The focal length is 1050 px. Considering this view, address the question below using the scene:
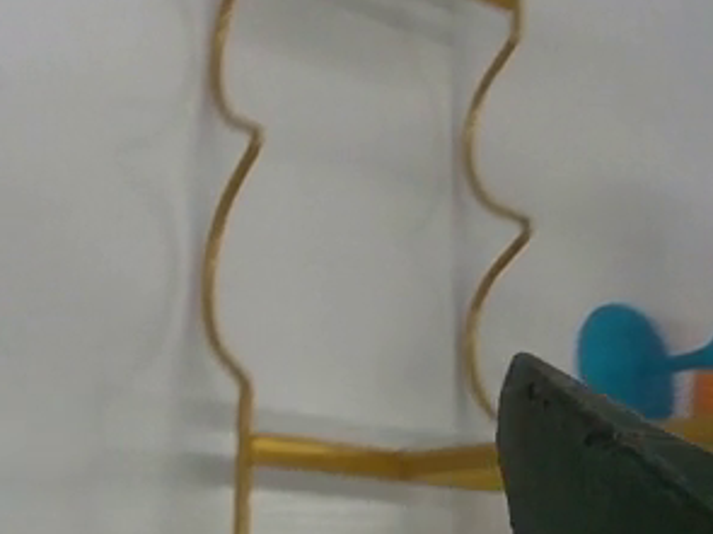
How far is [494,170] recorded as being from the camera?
1.833 ft

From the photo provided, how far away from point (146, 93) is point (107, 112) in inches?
0.85

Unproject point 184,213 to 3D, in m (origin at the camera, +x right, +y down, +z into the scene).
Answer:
(-0.074, -0.023, 0.440)

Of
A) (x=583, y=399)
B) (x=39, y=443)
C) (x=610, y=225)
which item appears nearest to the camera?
(x=583, y=399)

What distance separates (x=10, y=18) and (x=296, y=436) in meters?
0.211

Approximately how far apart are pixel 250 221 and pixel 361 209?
64 mm

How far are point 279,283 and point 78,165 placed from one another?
103 mm

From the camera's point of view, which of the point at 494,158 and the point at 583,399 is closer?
the point at 583,399

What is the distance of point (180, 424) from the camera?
0.417 metres

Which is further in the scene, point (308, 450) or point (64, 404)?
point (308, 450)

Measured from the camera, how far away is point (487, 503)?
50.6 cm

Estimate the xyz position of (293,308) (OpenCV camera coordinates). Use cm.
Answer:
(-2.9, 1.8, 46.3)

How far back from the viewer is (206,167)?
0.451 m

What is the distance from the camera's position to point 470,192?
545 millimetres

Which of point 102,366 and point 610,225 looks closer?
point 102,366

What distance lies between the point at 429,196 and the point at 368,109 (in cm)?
5.2

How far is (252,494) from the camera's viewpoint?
1.415ft

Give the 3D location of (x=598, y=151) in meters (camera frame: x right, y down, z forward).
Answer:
(0.133, -0.066, 0.613)

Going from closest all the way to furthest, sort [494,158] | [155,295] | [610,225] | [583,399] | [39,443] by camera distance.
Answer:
[583,399]
[39,443]
[155,295]
[494,158]
[610,225]

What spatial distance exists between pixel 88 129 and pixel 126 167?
0.074 ft

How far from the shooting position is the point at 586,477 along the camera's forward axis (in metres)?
0.116

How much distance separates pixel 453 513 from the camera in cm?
49.2

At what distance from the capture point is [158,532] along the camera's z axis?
401 millimetres
